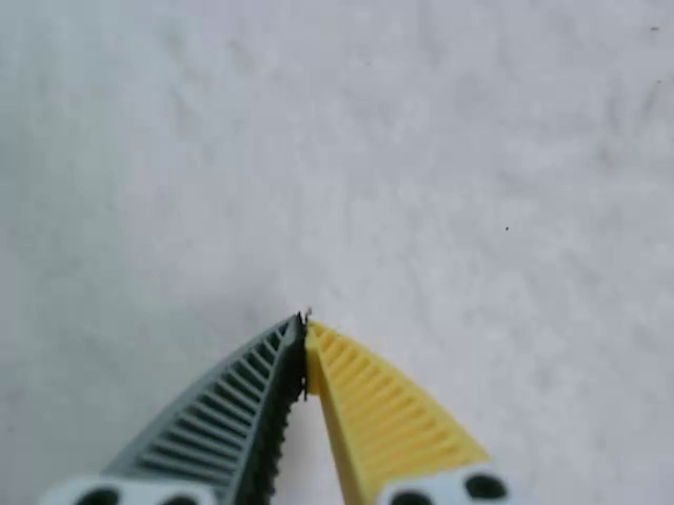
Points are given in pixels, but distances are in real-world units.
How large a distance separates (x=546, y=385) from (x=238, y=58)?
0.140 metres

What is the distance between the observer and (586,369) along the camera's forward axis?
13.6 cm

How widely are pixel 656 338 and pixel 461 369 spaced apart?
0.185ft

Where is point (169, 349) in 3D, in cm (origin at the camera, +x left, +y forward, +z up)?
(5.1, 14.4, -2.8)

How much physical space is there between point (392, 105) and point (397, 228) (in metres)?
0.040

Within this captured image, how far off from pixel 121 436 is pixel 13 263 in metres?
0.065

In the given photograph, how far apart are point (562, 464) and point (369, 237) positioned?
0.084 meters

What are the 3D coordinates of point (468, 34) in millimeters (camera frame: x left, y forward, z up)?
(-42, 155, 72)

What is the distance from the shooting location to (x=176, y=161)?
0.153 meters

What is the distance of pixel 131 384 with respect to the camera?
14.2 centimetres

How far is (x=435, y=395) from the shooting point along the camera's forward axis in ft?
0.450

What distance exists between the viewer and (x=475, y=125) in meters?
0.150

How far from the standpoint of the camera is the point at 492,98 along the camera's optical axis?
0.151 metres

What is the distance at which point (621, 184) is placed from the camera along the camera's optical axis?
0.144m

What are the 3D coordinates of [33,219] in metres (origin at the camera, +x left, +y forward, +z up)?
(0.098, 0.154, 0.012)

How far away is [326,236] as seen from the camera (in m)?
0.147

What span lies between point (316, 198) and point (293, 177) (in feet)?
0.033

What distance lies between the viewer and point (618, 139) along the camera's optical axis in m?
0.147
